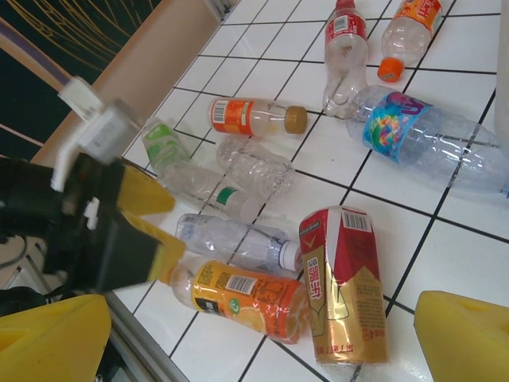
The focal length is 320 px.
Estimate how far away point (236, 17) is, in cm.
74.3
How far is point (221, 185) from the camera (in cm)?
49.9
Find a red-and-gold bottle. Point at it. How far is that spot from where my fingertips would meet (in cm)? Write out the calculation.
Where the fingertips would meet: pixel (261, 310), depth ≈ 9.3 cm
Red-and-gold bottle: pixel (343, 286), depth ≈ 27.3 cm
Forward = object depth − fingertip depth = 27.3 − 9.3 = 18.0 cm
Right of the fingertips ≈ 7.6 cm
Down from the fingertips ≈ 4.6 cm
Total distance = √(forward² + right² + down²) = √(18.0² + 7.6² + 4.6²) = 20.1 cm
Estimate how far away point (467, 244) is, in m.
0.304
